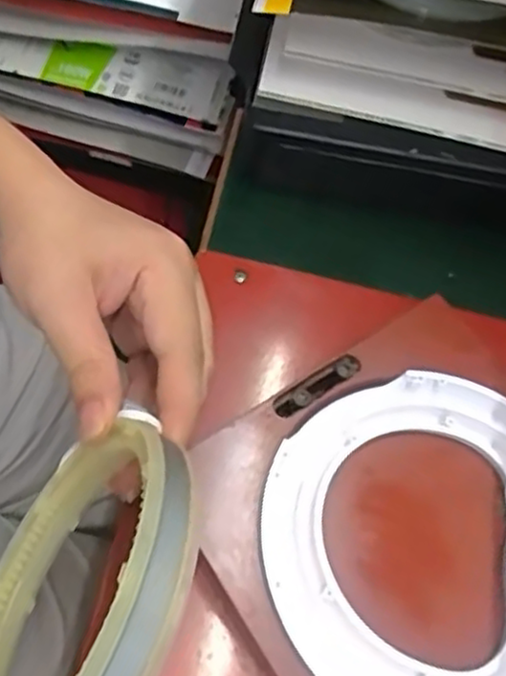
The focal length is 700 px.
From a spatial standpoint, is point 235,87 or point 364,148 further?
point 235,87

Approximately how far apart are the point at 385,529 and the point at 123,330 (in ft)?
0.47

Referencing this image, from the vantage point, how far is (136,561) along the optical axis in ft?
0.68

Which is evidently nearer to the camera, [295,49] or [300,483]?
[300,483]

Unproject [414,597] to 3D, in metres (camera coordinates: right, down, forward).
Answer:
(0.059, 0.094, 0.282)

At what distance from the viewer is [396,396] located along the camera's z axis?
1.047 ft

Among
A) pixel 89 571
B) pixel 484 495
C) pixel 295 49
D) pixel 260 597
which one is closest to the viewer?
pixel 260 597

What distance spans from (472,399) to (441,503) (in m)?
0.05

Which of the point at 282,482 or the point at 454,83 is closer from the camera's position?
the point at 282,482

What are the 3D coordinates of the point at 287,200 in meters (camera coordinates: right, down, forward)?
(0.022, -0.089, 0.452)

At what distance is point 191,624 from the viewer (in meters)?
0.29

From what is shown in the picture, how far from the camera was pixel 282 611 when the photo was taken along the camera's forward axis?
0.27 metres

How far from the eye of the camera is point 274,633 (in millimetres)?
270

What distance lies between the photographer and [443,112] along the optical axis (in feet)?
1.32

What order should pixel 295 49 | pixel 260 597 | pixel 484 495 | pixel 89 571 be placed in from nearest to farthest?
pixel 260 597 < pixel 484 495 < pixel 295 49 < pixel 89 571

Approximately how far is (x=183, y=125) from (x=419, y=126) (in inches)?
10.94

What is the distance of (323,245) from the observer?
459 mm

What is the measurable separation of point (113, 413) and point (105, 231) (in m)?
0.08

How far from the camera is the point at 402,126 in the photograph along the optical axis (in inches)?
15.66

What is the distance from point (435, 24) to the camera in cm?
34.8

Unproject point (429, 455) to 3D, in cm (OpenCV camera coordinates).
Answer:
(7.2, 4.7, 30.8)

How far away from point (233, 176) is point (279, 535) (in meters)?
0.25

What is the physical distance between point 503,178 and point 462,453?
16.1cm
